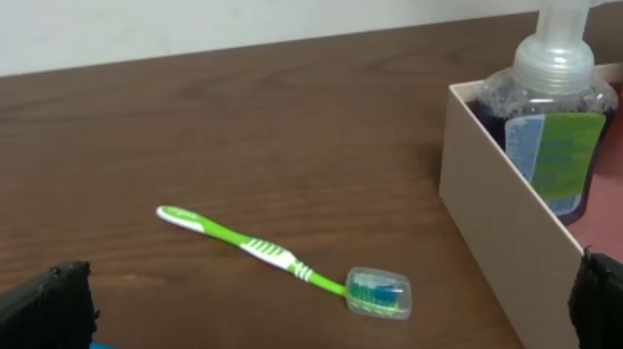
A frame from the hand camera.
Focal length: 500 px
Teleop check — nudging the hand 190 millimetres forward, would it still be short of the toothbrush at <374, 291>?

no

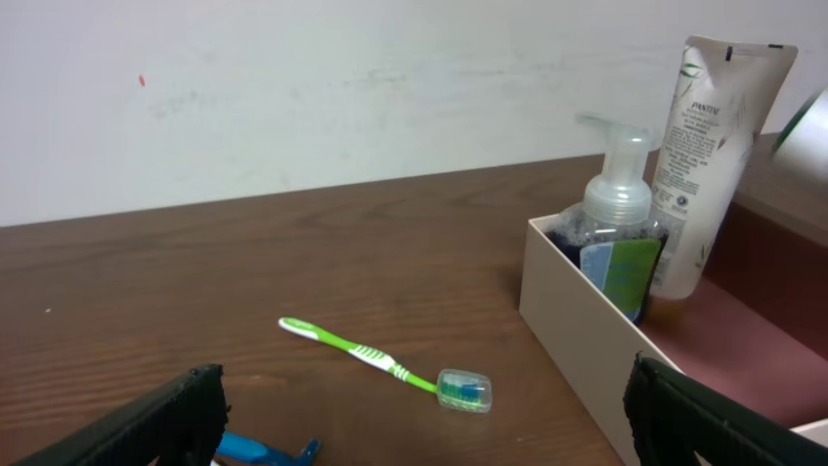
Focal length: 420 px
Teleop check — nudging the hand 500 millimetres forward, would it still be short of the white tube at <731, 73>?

no

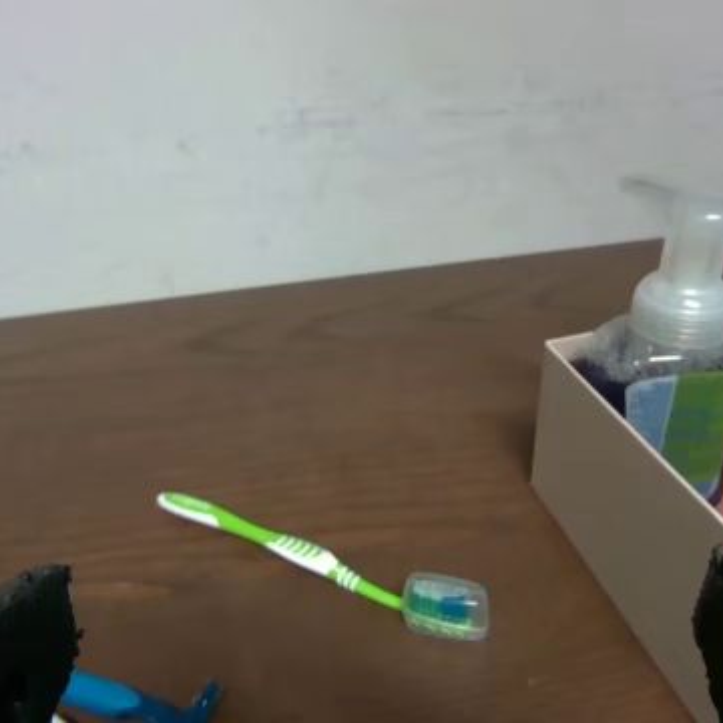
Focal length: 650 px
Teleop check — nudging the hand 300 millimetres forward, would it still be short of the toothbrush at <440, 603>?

no

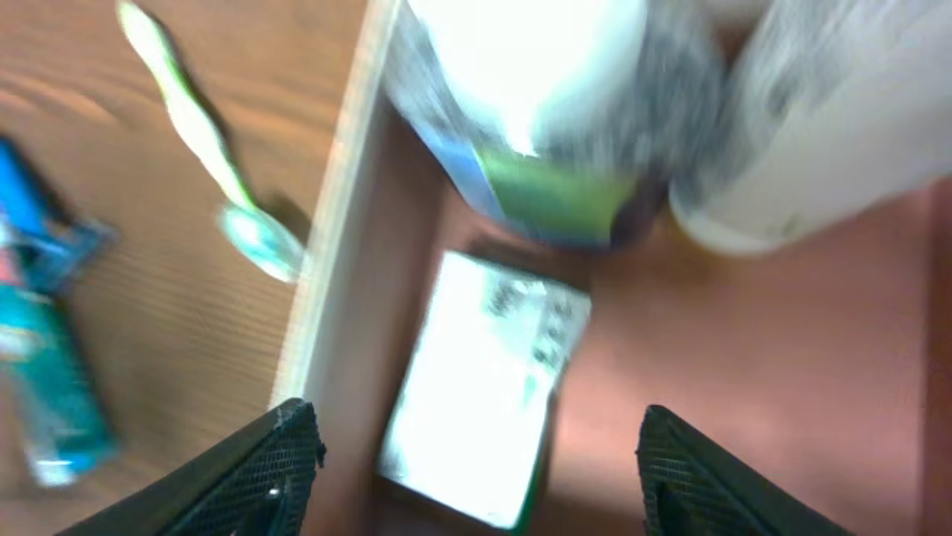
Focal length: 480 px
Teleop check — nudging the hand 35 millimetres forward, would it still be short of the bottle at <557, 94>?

no

